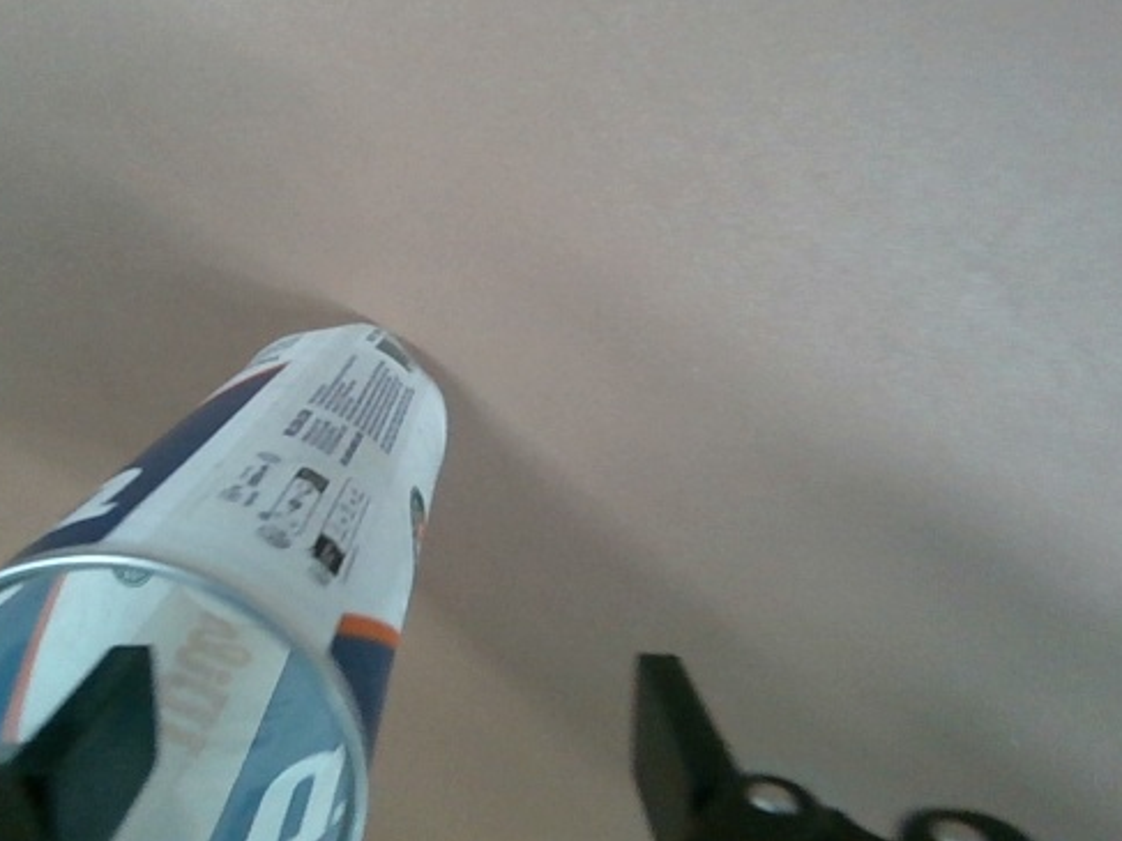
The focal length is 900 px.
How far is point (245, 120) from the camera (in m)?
0.313
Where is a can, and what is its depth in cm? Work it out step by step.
Pixel: (252, 549)
Endpoints: (0, 570), (392, 654)
Apparent size = √((392 - 0)² + (654 - 570)²) = 401 px
Actual size ≈ 6.7 cm
Depth = focal length · actual size / apparent size = 900 · 6.7 / 401 = 15.0 cm
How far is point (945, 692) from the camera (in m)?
0.348
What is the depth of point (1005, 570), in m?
0.335
